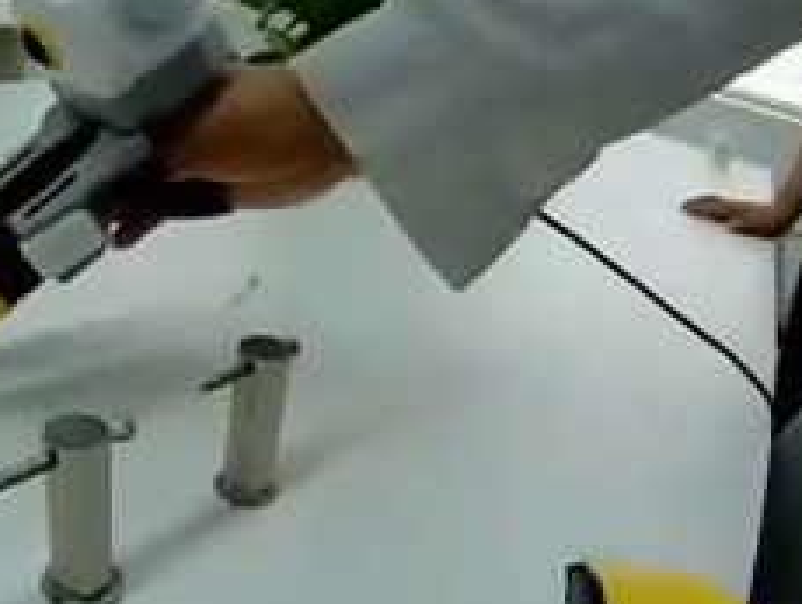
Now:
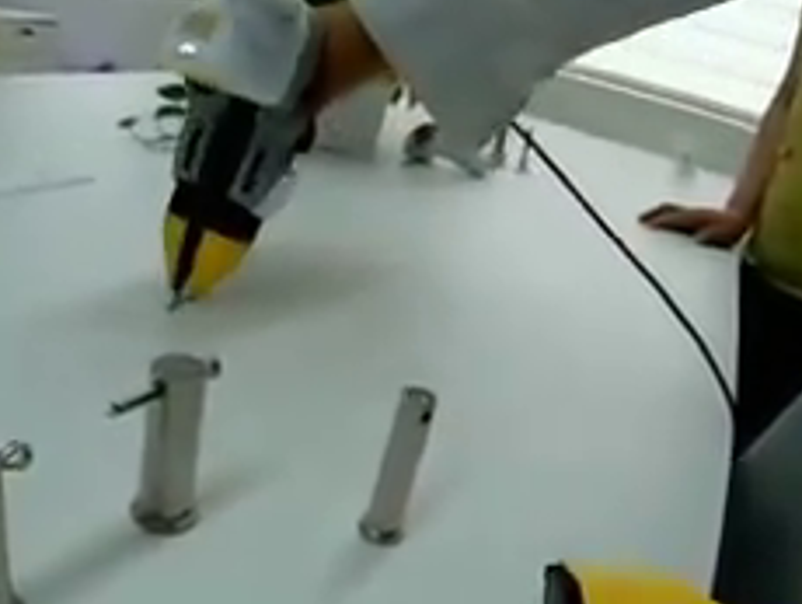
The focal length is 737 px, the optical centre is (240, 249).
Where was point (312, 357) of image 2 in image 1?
[374, 343]
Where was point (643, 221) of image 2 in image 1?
[683, 210]
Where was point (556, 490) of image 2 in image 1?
[611, 464]
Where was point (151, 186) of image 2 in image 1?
hidden
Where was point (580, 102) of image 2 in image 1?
hidden
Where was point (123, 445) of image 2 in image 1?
[212, 421]
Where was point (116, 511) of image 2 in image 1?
[204, 485]
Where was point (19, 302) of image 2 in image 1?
[88, 295]
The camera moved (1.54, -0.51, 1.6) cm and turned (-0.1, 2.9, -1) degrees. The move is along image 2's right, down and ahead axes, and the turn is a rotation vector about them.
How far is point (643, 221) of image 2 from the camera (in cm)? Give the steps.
In image 1: (683, 210)
Lens distortion: too large to triangulate
Depth ≈ 88.4 cm
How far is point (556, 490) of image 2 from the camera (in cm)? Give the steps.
In image 1: (611, 464)
Lens distortion: too large to triangulate
Depth ≈ 30.5 cm
